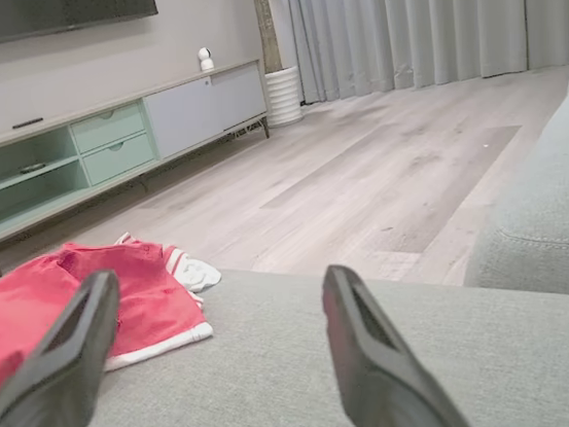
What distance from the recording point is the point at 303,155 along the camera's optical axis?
8.725 ft

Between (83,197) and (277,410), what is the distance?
208.6 centimetres

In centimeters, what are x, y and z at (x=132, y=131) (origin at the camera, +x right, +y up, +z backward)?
(-74.5, 40.3, -242.6)

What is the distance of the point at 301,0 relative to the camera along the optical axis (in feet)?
13.505

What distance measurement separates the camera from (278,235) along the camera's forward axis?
168.6cm

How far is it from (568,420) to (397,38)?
3.935 m

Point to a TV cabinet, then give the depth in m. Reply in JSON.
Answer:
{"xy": [90, 151], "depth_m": 2.232}

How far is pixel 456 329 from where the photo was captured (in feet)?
1.202

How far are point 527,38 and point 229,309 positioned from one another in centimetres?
361.5

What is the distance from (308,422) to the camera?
0.979 ft

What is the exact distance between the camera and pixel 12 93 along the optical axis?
227.2 cm

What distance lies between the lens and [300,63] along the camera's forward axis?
4.323 meters

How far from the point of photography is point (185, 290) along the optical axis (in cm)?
47.6

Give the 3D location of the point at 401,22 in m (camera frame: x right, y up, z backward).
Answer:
(0.817, 1.359, -3.834)

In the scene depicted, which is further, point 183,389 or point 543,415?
point 183,389

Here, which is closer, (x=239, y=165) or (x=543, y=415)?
(x=543, y=415)

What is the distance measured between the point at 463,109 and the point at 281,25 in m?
1.769

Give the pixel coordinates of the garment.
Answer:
(38, 320)

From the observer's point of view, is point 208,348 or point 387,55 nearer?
point 208,348
